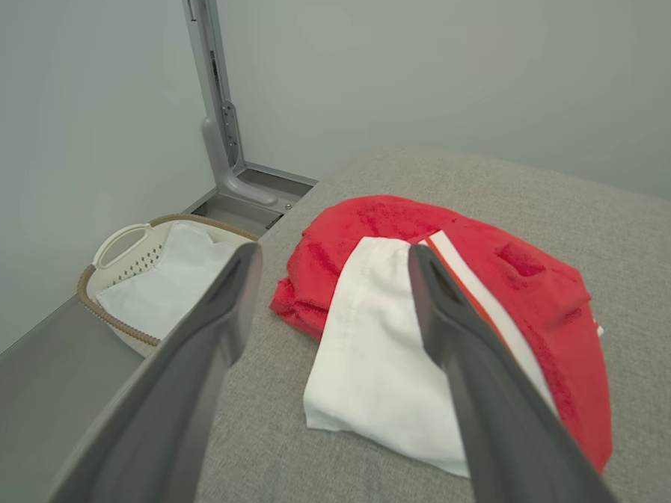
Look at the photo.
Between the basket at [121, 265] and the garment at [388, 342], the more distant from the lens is the basket.
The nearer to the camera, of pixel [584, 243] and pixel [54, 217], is pixel [584, 243].
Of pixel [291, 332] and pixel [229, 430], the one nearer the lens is pixel [229, 430].
